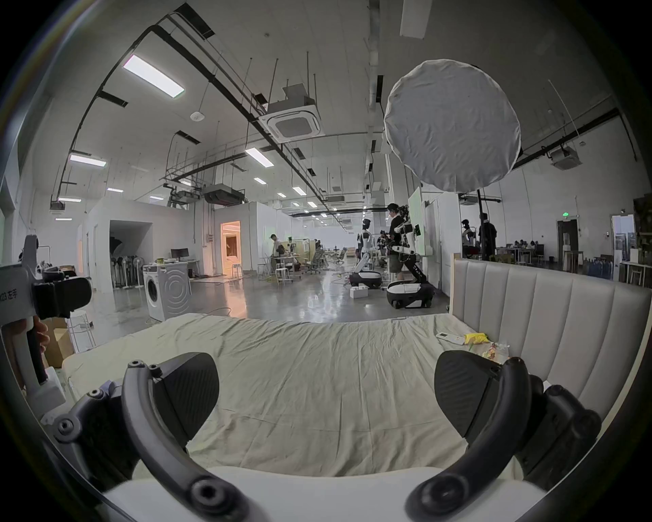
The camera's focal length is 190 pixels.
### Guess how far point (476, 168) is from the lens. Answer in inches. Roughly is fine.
About 32 in

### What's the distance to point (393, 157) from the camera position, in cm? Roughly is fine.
About 556 cm

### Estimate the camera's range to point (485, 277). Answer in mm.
About 683 mm

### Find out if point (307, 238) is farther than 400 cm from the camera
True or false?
True

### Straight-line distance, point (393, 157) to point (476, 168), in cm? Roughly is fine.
About 571 cm

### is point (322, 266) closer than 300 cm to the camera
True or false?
False

